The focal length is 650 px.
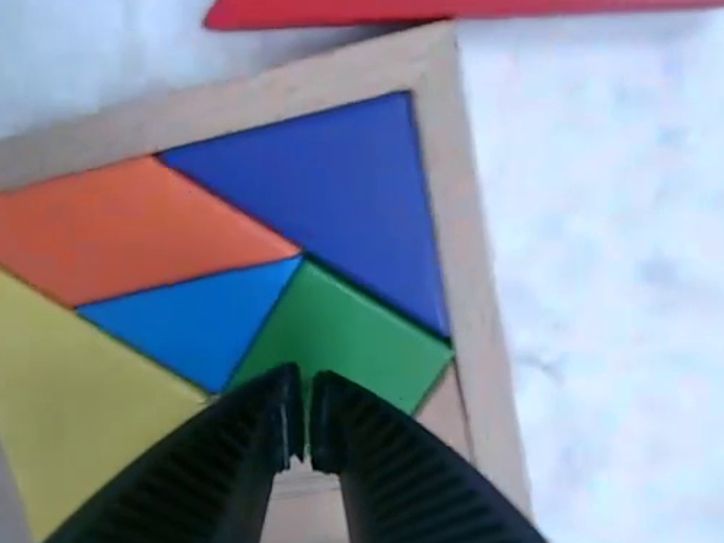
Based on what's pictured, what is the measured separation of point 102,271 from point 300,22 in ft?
0.208

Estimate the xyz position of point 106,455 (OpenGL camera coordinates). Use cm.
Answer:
(-5.7, -4.1, -14.4)

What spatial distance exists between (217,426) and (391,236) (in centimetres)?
4.9

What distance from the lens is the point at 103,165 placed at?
128 mm

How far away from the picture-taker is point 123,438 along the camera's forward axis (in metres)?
0.142

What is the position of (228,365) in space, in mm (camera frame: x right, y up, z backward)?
(-28, -20, -136)

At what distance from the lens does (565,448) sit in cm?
14.6

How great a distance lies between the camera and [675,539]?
0.150m

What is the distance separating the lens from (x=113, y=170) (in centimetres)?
12.9

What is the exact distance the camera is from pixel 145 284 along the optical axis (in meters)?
0.133

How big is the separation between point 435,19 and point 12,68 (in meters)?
0.086

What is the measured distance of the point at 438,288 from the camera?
5.12 inches

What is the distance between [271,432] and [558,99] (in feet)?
0.273

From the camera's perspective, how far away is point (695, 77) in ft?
0.415

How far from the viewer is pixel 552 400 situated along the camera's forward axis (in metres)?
0.144

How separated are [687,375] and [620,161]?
0.048 metres

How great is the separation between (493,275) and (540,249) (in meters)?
0.014

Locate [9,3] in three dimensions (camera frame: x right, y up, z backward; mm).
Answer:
(-70, 53, -130)
